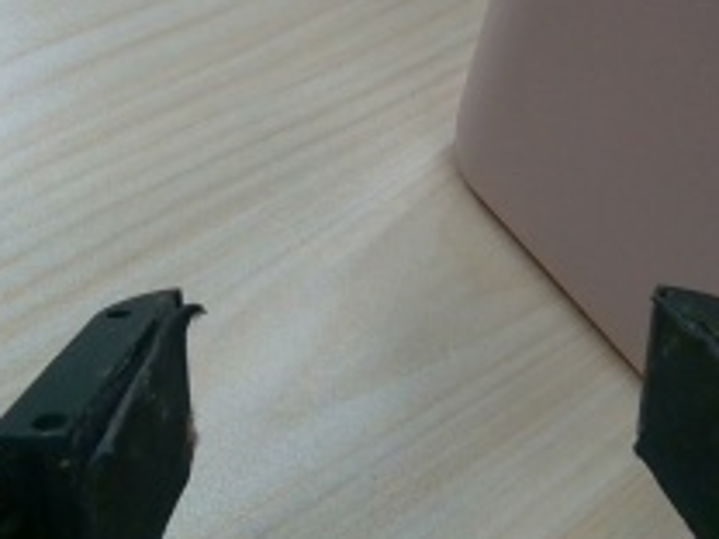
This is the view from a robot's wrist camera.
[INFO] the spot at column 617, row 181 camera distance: 6.0 in
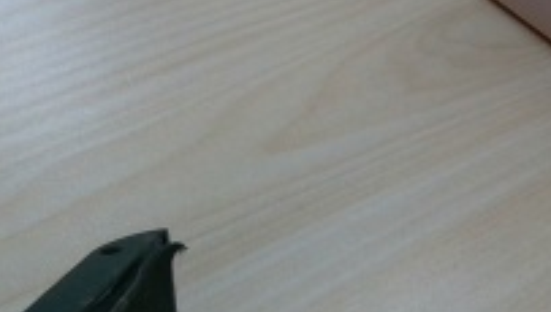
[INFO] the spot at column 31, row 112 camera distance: 7.8 in
